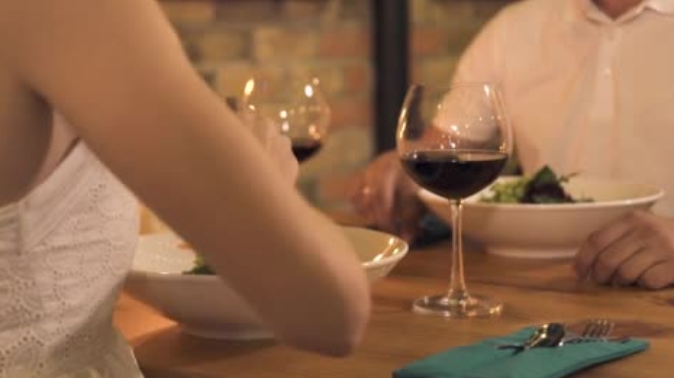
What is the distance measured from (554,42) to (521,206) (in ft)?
2.61

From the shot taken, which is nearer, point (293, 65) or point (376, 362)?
point (376, 362)

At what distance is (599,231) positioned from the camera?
1514 mm

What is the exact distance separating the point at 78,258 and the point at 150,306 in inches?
10.8

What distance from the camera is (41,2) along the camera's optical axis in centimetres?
84

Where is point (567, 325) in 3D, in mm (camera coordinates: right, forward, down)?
(240, 1311, 142)

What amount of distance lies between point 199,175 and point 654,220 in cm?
83

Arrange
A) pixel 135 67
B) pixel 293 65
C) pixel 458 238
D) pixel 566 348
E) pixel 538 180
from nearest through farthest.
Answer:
pixel 135 67
pixel 566 348
pixel 458 238
pixel 538 180
pixel 293 65

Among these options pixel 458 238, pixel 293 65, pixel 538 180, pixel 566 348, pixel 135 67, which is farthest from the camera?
pixel 293 65

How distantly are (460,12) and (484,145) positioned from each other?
2624 millimetres

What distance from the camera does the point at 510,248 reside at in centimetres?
169

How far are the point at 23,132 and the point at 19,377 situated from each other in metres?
0.25

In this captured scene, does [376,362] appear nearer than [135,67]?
No

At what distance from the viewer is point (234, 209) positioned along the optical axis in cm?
87

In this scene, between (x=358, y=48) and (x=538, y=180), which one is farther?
(x=358, y=48)

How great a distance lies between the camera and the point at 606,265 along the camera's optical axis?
1482 millimetres

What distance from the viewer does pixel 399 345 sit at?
1257 millimetres

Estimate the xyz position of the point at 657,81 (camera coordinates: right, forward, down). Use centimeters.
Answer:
(55, 217, -19)

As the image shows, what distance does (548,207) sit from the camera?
1600 millimetres

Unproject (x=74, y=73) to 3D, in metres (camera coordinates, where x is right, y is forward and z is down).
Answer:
(-0.17, 0.84, -0.08)

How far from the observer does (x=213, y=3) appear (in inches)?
123

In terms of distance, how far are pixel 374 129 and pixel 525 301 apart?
2.30 metres

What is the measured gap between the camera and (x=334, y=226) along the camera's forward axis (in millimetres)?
947
